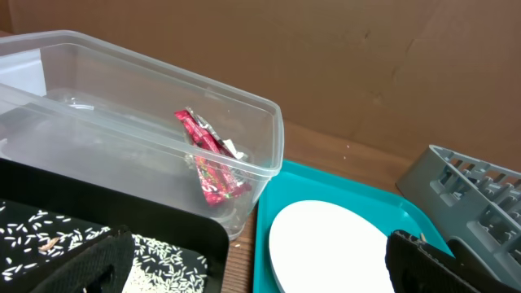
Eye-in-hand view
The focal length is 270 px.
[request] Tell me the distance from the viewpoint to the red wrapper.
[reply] Looks like 10.0 inches.
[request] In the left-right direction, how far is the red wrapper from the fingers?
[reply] 1.4 inches to the left or so.
